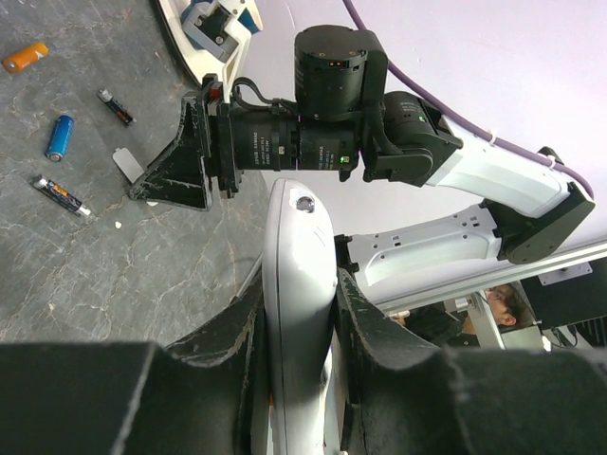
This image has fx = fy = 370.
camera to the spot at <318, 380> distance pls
I'd say 0.126 m.

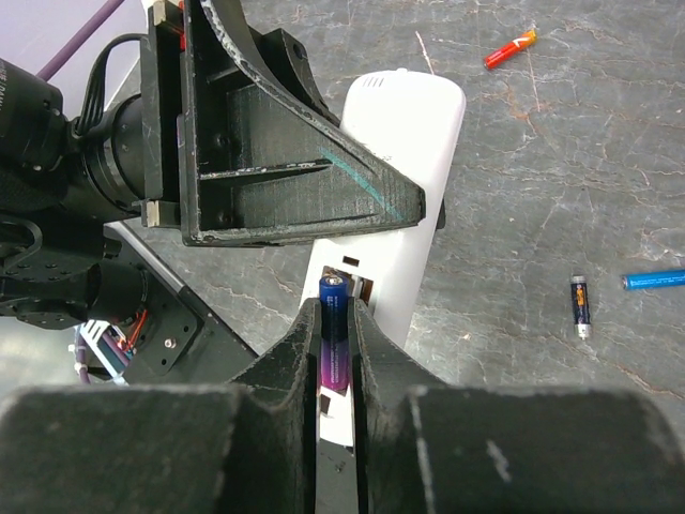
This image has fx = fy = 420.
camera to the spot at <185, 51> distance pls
I'd say 0.154 m.

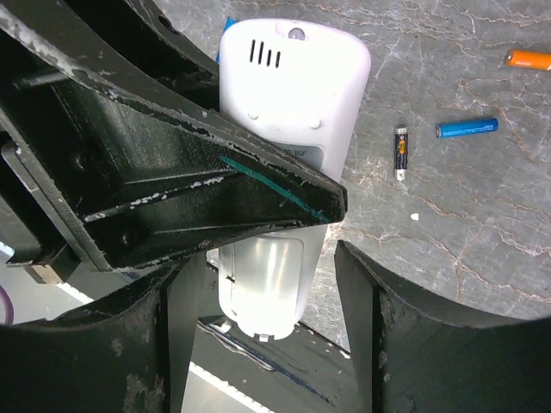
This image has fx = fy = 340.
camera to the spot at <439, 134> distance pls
I'd say 0.260 m.

